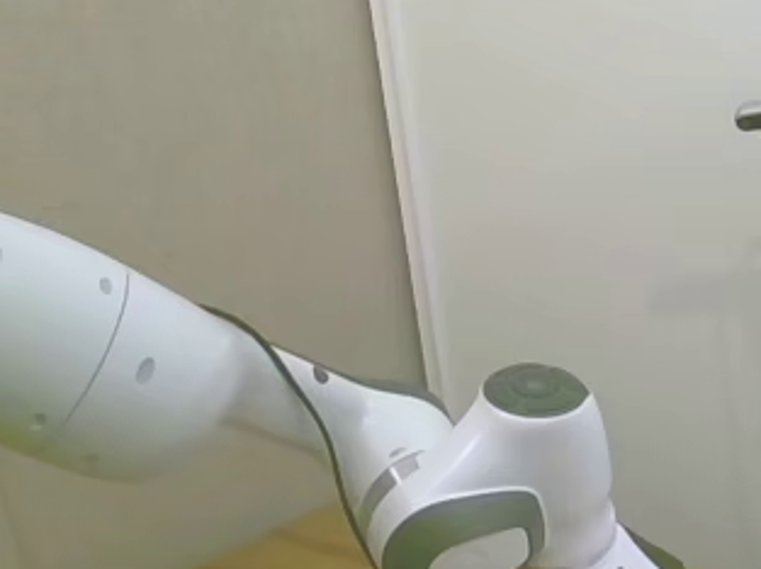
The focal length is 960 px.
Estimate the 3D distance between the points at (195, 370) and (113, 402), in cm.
4.4
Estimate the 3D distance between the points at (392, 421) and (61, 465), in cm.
24.1
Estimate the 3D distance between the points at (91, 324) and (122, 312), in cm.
2.4
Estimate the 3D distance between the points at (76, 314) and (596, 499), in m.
0.350
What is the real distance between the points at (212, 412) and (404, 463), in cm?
16.2
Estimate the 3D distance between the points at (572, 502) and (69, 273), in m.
0.338
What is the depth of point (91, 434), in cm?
46.1
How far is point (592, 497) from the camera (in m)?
0.642
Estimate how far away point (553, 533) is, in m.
0.648
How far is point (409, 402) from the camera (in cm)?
69.5
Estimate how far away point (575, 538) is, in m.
0.657
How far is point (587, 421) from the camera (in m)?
0.619
